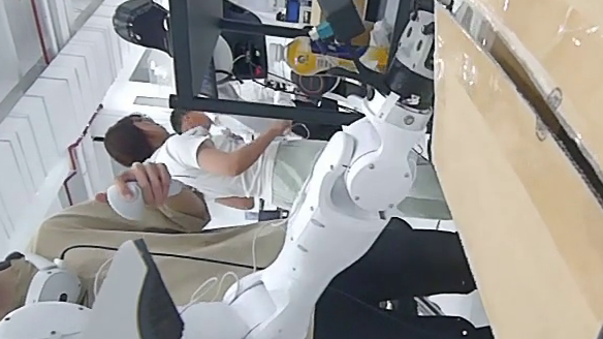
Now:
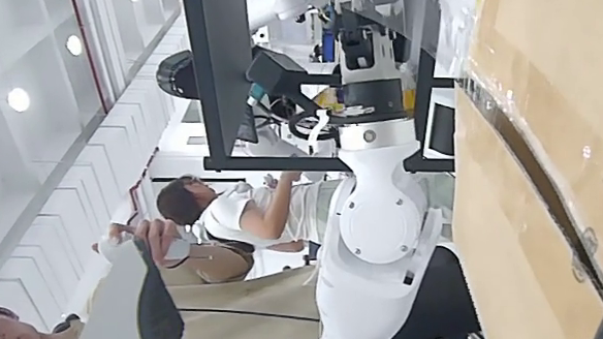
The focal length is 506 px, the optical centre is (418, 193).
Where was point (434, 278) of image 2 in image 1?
[389, 238]
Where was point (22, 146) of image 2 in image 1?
out of view
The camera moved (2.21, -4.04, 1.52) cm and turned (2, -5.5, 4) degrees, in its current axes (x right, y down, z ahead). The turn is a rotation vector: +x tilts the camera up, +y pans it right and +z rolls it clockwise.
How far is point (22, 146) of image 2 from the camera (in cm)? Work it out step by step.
In image 1: out of view, so can't triangulate
Depth by eye ≈ 486.2 cm
